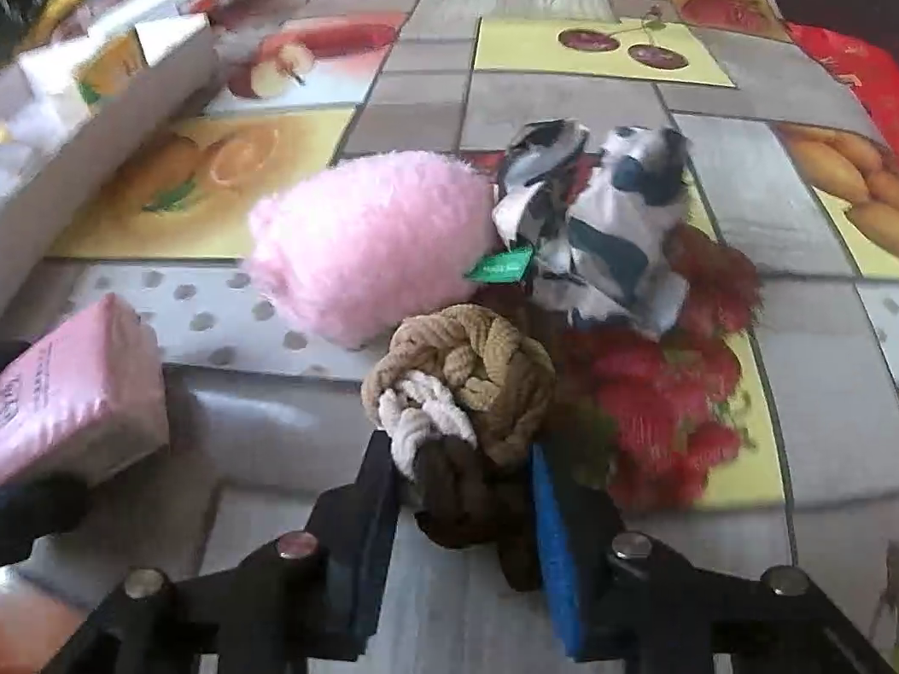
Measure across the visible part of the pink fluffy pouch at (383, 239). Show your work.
Real size ~ 7.3 cm
Edges: (263, 292), (493, 192)
Size in the image = sqrt((493 - 263)**2 + (292 - 192)**2) = 251 px
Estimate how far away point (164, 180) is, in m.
0.226
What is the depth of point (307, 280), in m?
0.137
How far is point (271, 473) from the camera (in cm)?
13.3
